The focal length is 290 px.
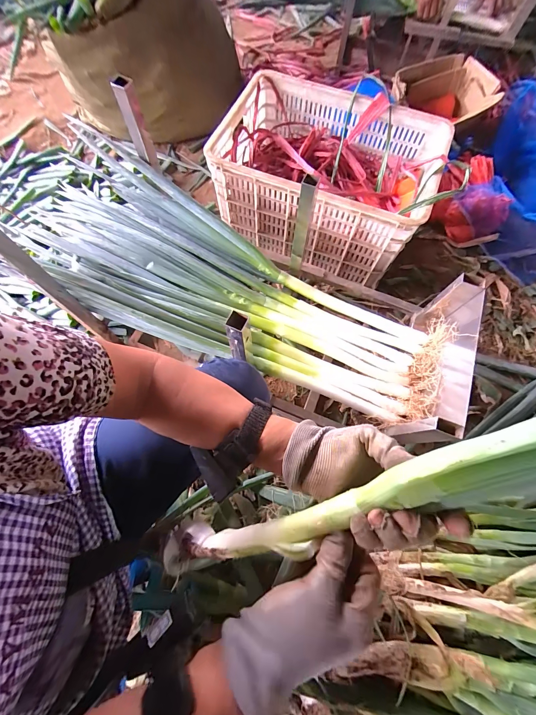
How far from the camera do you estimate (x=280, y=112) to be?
777mm

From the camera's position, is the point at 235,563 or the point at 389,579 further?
the point at 235,563

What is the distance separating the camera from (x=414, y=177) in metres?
0.77

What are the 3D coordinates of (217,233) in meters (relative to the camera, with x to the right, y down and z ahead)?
(-0.106, -0.258, 0.607)

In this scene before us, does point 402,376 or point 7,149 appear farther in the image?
point 7,149

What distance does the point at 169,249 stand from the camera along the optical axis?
2.013ft

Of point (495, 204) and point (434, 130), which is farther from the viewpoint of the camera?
point (495, 204)

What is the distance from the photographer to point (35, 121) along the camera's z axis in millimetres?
1079

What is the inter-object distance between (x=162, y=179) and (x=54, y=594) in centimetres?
62.5

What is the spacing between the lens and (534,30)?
3.792 ft

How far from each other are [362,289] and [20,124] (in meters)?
1.38

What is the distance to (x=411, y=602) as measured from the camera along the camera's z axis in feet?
1.73

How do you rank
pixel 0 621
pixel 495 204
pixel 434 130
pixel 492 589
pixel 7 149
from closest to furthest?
pixel 0 621
pixel 492 589
pixel 434 130
pixel 495 204
pixel 7 149

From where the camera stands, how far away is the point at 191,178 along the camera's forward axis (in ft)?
3.31

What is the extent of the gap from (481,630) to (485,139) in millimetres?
1582

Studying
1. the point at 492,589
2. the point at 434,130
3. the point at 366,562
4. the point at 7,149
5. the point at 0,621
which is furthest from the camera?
the point at 7,149

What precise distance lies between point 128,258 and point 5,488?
523mm

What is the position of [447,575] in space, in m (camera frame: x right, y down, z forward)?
(0.334, 0.406, 0.543)

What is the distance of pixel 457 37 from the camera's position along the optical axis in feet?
3.30

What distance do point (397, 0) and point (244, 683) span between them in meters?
1.62

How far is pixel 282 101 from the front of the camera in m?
0.75

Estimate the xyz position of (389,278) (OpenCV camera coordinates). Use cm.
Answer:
(37.3, -24.1, 89.3)

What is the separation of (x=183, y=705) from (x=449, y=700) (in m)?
0.57
